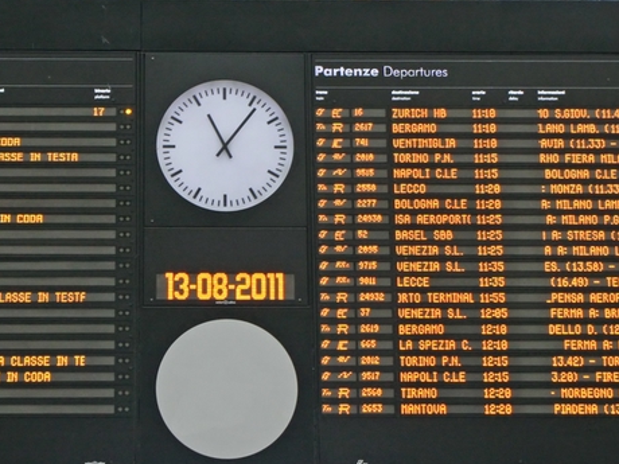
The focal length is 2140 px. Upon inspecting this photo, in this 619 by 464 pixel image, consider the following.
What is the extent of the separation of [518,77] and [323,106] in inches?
40.8

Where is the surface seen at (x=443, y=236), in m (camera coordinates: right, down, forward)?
(0.67, 0.02, 10.78)

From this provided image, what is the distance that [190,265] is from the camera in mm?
10640

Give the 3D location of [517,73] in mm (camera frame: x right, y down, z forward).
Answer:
(1078, -824, 11144)

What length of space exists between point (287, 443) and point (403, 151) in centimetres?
162

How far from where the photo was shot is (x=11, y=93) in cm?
1084

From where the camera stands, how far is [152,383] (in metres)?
10.5

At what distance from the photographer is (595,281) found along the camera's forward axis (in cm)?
1075

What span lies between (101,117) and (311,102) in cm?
108

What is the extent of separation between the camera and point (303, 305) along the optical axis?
10.6m

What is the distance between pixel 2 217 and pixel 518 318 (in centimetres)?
263

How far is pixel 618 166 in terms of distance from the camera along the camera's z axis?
36.0 feet

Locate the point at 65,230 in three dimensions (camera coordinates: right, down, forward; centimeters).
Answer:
(-122, -1, 1064)

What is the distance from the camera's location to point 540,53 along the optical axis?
1120cm

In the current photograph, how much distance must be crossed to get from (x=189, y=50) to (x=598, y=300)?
2.44m

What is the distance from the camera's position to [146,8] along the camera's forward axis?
11078mm

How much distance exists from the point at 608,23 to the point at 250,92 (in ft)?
6.37

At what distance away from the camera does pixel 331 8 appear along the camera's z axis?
1118 cm
